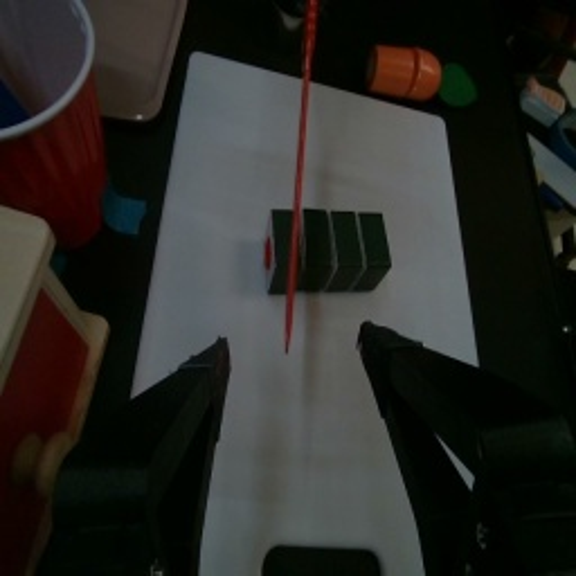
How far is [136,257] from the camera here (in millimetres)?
271

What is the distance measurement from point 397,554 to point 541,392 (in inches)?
7.01

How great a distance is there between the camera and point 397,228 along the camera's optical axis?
0.331 meters

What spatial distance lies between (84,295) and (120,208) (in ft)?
0.199

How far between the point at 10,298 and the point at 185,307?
127 millimetres

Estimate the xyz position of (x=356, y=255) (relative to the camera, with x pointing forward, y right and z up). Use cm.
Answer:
(27.1, 5.3, 2.3)

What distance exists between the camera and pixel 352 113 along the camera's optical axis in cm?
36.7

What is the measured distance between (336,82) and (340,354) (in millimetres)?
236

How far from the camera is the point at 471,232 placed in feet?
1.143

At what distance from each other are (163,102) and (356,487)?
300mm

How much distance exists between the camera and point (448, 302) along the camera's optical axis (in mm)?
316

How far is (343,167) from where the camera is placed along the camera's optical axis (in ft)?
1.121

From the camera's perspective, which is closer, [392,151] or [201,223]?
[201,223]

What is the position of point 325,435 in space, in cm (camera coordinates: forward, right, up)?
(25.6, 2.7, -7.8)

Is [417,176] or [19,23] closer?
[19,23]

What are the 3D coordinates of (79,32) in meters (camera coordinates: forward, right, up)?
(0.211, -0.128, 0.120)

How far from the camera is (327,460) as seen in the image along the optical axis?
25.1 centimetres

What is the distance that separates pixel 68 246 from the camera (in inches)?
10.09

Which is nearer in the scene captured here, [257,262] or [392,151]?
[257,262]

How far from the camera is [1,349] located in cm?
13.8

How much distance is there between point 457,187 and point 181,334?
0.299 m
